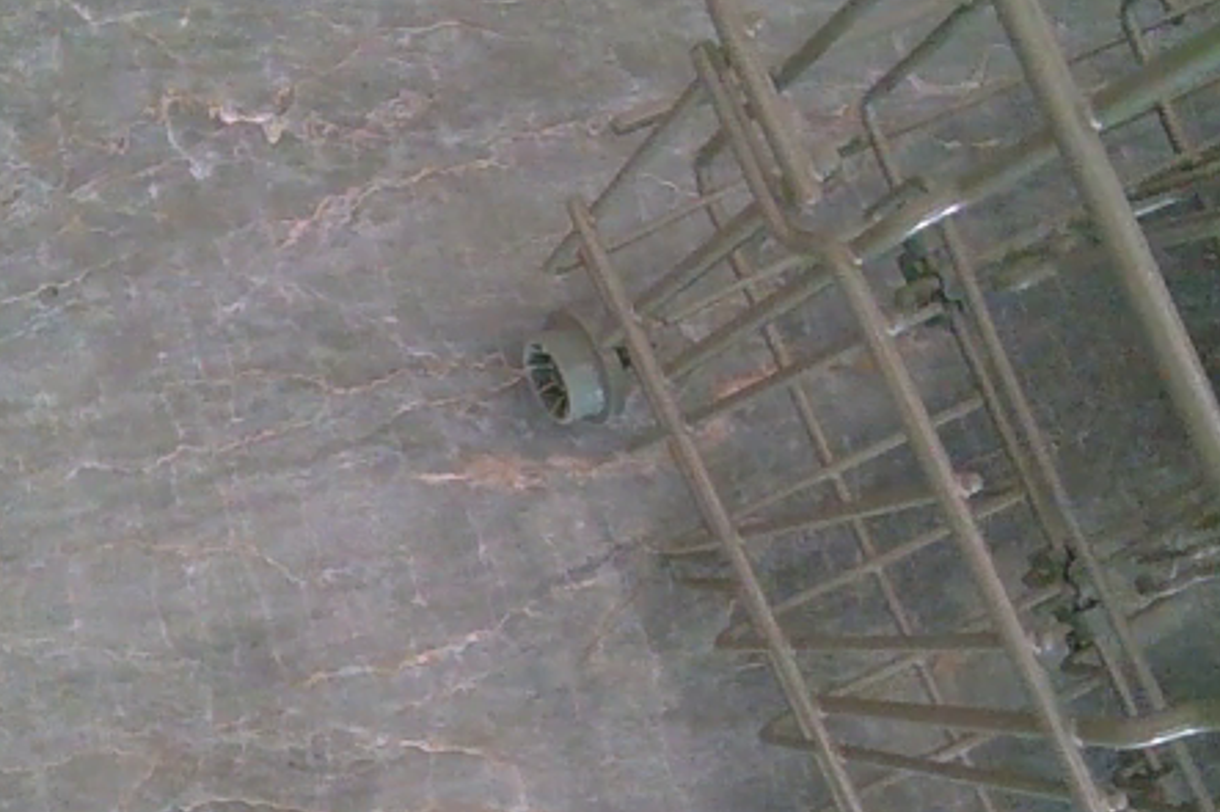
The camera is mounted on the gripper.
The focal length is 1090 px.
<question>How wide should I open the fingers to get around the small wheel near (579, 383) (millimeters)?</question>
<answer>It's about 30 mm across.</answer>
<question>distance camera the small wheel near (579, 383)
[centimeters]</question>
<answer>Estimated at 30.1 cm.</answer>
